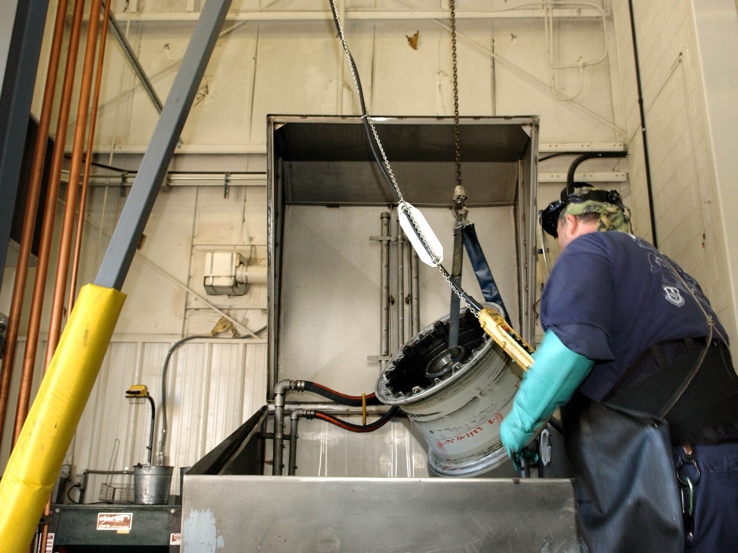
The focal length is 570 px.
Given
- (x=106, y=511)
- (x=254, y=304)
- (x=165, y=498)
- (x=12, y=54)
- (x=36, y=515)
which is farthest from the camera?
(x=254, y=304)

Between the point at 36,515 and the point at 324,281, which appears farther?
the point at 324,281

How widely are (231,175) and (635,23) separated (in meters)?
3.23

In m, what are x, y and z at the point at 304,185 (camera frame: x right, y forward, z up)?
(-0.40, 3.55, 0.57)

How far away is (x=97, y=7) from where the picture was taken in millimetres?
3336

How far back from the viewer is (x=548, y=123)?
4375mm

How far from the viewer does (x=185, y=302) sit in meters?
4.18

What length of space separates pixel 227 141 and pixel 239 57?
2.52 feet

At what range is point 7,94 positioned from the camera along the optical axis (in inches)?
90.8

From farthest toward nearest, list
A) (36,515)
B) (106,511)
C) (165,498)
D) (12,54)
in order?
(165,498), (106,511), (12,54), (36,515)

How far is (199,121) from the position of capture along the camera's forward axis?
14.7ft

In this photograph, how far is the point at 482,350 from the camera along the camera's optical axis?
2219 millimetres

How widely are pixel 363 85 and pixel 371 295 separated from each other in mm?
1878

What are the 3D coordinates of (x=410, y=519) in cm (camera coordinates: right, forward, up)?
(11, 153, -66)

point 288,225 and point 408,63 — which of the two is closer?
point 288,225

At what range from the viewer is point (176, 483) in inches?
147

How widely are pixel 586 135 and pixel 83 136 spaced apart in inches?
139

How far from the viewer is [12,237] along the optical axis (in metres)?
3.41

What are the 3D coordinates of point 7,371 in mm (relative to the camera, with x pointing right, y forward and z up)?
(-1691, 2676, -447)

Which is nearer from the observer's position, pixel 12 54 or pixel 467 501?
pixel 467 501

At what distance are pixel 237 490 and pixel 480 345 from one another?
59.3 inches

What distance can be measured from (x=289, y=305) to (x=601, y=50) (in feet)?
10.7

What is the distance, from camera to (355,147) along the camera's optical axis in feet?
10.9
